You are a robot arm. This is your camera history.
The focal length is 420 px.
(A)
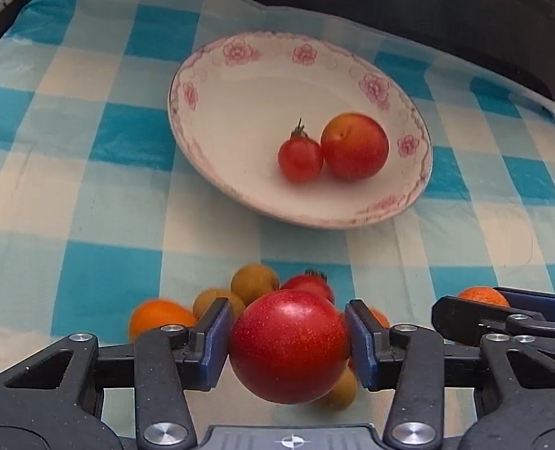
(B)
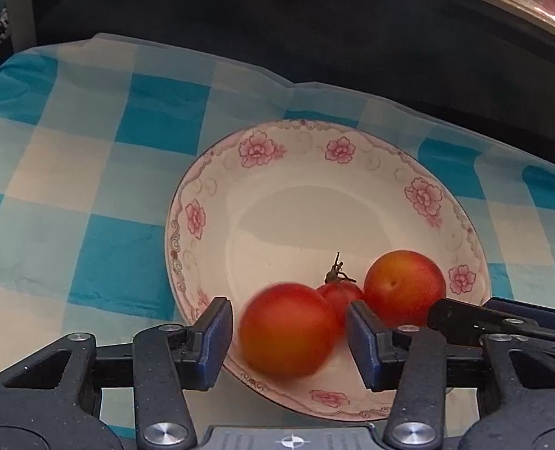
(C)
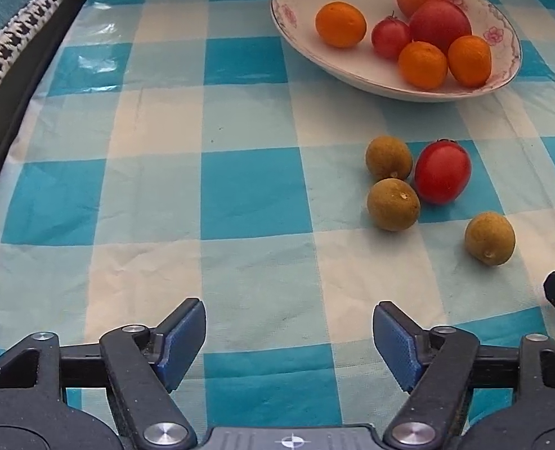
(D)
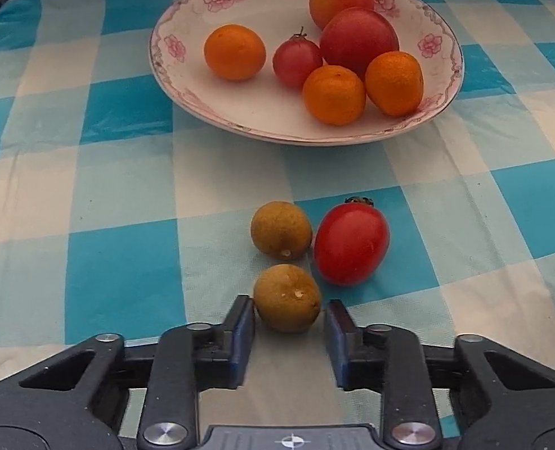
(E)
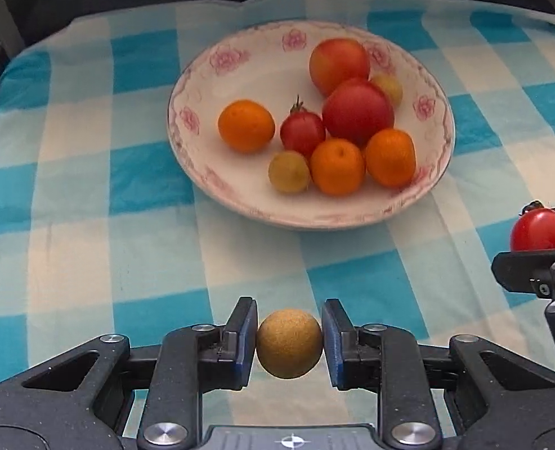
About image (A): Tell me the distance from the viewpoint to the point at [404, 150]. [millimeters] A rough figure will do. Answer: The point at [404, 150] sits 295 millimeters from the camera.
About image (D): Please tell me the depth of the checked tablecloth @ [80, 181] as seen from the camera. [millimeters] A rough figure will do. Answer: Along the camera's viewing axis, the checked tablecloth @ [80, 181] is 208 millimeters out.
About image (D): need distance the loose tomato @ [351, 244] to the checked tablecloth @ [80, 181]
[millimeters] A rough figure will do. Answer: The checked tablecloth @ [80, 181] lies at a distance from the loose tomato @ [351, 244] of about 146 millimeters.
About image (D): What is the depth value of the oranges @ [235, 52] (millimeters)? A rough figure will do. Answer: The oranges @ [235, 52] have a depth from the camera of 219 millimeters.
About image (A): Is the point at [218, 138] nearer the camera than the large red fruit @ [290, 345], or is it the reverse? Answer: Out of the point at [218, 138] and the large red fruit @ [290, 345], closest to the camera is the large red fruit @ [290, 345].
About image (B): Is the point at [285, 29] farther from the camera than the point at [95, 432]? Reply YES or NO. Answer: YES
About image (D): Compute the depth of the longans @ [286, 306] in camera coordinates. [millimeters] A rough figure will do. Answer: Relative to the camera, the longans @ [286, 306] sit at a depth of 156 millimeters.
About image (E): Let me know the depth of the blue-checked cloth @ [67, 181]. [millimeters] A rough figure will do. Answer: The blue-checked cloth @ [67, 181] has a depth from the camera of 265 millimeters.
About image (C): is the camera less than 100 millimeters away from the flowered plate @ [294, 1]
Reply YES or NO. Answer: NO
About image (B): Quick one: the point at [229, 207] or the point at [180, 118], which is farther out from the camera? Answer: Of the point at [180, 118] and the point at [229, 207], the one farther from the camera is the point at [180, 118].
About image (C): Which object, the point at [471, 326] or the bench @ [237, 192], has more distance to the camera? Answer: Between the point at [471, 326] and the bench @ [237, 192], the one lying at greater depth is the bench @ [237, 192].
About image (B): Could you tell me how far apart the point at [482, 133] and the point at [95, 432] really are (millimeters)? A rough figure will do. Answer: distance from the point at [482, 133] to the point at [95, 432] is roughly 340 millimeters
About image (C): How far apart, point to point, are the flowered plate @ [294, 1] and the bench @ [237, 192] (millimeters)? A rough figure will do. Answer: The estimated distance from the bench @ [237, 192] to the flowered plate @ [294, 1] is 166 millimeters.
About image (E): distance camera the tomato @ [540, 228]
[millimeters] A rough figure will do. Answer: Measured from the camera, the tomato @ [540, 228] is 161 millimeters away.
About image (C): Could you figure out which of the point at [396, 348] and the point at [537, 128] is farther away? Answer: Of the point at [396, 348] and the point at [537, 128], the camera is farther from the point at [537, 128].
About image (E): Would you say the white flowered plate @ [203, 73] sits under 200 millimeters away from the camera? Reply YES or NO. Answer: NO
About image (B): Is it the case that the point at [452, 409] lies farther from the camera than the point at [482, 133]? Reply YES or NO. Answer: NO
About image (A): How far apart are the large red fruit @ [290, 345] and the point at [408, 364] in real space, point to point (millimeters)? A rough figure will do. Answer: The actual distance between the large red fruit @ [290, 345] and the point at [408, 364] is close to 47 millimeters.
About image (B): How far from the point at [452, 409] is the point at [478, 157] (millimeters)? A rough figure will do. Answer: The Euclidean distance from the point at [478, 157] to the point at [452, 409] measures 212 millimeters.
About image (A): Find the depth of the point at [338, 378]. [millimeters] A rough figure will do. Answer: Relative to the camera, the point at [338, 378] sits at a depth of 134 millimeters.
